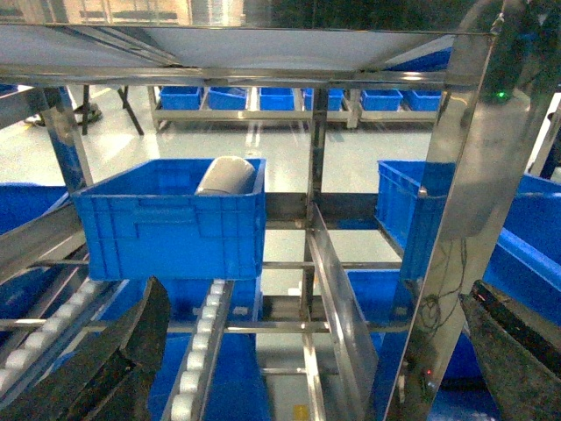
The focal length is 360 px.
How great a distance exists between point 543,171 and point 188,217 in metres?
0.986

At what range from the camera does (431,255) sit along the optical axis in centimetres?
21.6

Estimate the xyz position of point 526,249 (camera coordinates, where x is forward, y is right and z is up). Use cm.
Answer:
(39.6, 26.6, -3.7)

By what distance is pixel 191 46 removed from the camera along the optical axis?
10.50 inches

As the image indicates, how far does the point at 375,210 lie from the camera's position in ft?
3.499

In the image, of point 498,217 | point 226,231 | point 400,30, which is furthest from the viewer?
point 226,231

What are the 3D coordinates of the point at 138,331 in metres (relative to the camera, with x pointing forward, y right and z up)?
(0.079, -0.034, -0.026)

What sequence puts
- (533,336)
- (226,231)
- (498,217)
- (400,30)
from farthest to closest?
(226,231) → (498,217) → (400,30) → (533,336)

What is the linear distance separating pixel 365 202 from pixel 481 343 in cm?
99.0

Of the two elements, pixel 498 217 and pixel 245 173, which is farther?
pixel 245 173

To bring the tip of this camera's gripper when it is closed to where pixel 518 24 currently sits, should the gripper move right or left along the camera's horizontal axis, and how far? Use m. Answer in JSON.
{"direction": "right", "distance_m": 0.091}

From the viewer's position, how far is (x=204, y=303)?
2.183 ft

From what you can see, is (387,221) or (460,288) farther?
(387,221)

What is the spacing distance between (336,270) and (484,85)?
1.666 feet

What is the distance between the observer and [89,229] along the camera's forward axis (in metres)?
0.606

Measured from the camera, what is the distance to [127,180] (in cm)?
81.7

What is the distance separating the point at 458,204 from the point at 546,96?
0.065 meters

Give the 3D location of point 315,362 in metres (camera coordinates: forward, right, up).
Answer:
(1.024, 0.074, -0.423)

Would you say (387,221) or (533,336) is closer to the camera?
(533,336)

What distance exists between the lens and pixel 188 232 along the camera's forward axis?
24.17 inches

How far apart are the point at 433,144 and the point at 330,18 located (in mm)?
99

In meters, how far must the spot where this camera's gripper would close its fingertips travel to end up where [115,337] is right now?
0.052

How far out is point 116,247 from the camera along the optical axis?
0.619 m

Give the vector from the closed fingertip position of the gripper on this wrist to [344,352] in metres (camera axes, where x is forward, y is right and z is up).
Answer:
(0.426, 0.074, -0.179)

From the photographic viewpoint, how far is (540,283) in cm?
38.0

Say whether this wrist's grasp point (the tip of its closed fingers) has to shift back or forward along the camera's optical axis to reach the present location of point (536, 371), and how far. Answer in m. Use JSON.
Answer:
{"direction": "back", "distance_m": 0.024}

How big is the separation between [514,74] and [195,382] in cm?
44.0
